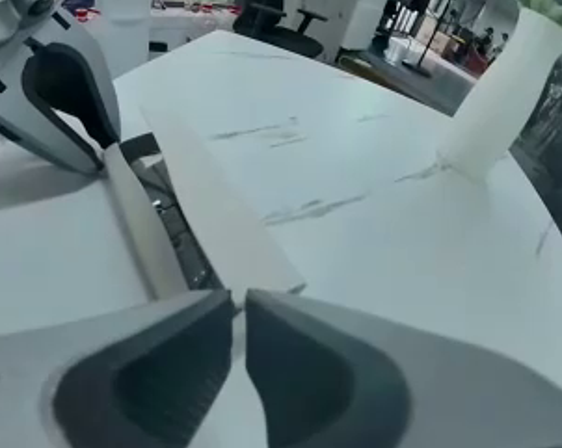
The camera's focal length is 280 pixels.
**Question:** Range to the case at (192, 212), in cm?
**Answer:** Depth: 18.2 cm.

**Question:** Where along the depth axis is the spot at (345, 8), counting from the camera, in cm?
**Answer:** About 220.8 cm from the camera.

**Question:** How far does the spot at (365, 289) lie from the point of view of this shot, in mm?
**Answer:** Approximately 211 mm.

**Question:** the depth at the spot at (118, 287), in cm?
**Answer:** That's 15.4 cm.

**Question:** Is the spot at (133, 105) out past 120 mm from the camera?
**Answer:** Yes.

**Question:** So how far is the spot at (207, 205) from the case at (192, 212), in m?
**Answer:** Close to 0.012 m.

